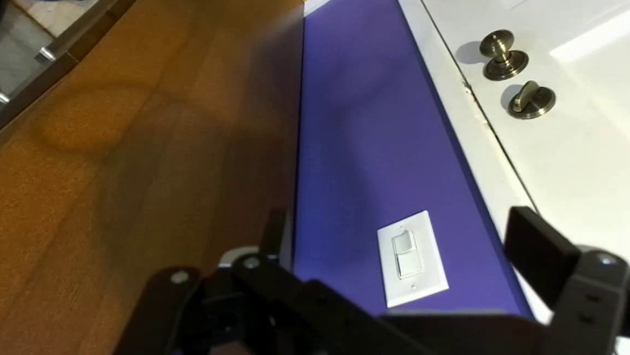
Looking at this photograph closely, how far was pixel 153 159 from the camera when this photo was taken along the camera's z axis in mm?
483

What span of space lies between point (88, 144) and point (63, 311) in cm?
17.3

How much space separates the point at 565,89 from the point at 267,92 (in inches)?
21.24

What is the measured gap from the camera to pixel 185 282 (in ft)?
0.360

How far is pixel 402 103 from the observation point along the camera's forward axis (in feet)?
2.434

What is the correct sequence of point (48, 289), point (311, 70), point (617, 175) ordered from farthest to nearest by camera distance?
1. point (311, 70)
2. point (617, 175)
3. point (48, 289)

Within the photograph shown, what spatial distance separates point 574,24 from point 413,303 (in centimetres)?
51.9

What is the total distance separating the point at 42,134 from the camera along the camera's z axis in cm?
38.0

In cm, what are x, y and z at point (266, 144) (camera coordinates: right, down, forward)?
(-8.9, -6.1, 73.8)

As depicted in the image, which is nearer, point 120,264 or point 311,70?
point 120,264

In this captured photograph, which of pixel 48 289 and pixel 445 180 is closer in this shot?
pixel 48 289

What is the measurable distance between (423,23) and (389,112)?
0.258 meters

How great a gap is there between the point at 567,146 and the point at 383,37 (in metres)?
0.556

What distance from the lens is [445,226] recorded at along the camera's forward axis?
0.522 m

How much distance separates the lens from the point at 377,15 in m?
1.045

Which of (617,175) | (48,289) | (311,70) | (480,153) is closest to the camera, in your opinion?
(48,289)

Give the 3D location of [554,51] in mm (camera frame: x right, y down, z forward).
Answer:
(377, -198, 625)

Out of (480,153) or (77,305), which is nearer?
(77,305)

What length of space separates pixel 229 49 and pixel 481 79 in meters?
0.472

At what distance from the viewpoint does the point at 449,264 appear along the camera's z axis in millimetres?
487

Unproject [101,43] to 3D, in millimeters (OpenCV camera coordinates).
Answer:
(-268, -168, 509)

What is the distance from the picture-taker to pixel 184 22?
698mm

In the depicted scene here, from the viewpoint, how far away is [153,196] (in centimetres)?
45.8
